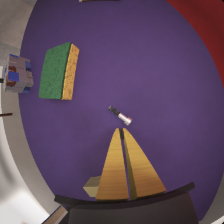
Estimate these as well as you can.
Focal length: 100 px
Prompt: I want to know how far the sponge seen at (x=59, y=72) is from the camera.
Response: Its depth is about 139 millimeters.

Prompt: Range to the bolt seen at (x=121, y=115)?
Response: Looks like 140 millimeters.

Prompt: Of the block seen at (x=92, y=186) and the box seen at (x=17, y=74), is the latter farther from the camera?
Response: Yes.

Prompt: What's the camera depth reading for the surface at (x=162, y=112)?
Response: Maybe 134 millimeters.

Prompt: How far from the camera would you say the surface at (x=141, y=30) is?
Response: The camera is 130 millimeters from the surface at (x=141, y=30).

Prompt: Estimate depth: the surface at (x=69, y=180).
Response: It's about 195 millimeters away.

